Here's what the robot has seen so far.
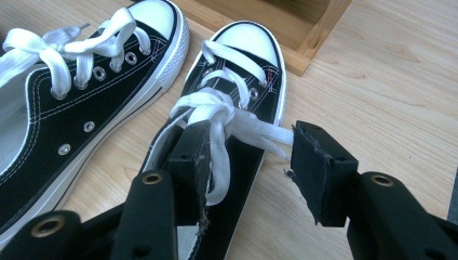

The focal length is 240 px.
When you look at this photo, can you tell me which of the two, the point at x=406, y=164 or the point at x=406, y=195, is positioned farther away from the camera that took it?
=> the point at x=406, y=164
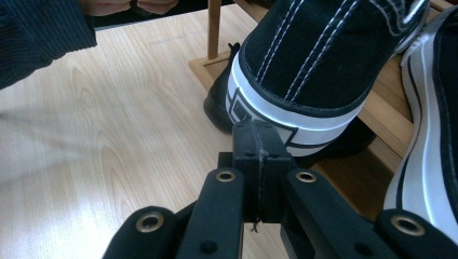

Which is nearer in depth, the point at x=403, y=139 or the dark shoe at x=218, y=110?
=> the point at x=403, y=139
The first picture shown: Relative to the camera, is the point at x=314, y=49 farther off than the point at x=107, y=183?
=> yes
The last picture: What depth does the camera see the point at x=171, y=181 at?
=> about 310 millimeters
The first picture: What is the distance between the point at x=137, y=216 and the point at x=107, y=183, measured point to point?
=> about 156 millimeters
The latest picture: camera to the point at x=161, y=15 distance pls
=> about 539 millimeters
